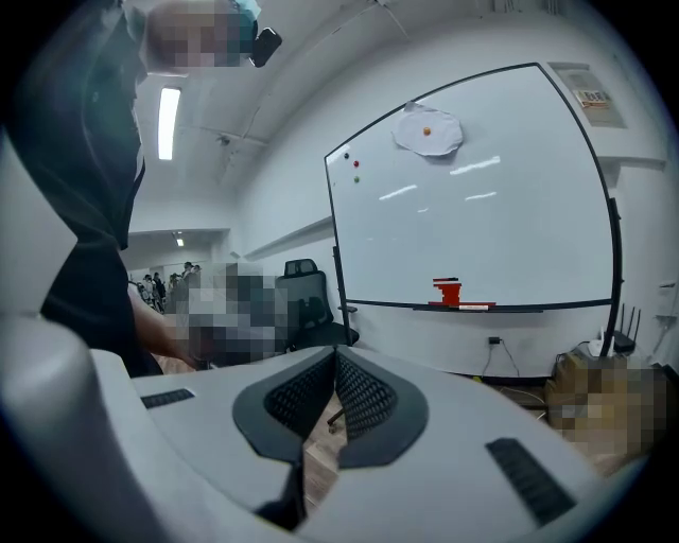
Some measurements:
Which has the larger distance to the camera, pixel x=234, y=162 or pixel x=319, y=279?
Pixel x=234, y=162
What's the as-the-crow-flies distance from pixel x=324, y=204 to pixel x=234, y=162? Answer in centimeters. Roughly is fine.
225 centimetres
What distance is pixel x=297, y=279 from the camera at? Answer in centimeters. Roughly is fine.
155 centimetres
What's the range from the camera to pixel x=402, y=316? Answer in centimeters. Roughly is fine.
120 centimetres
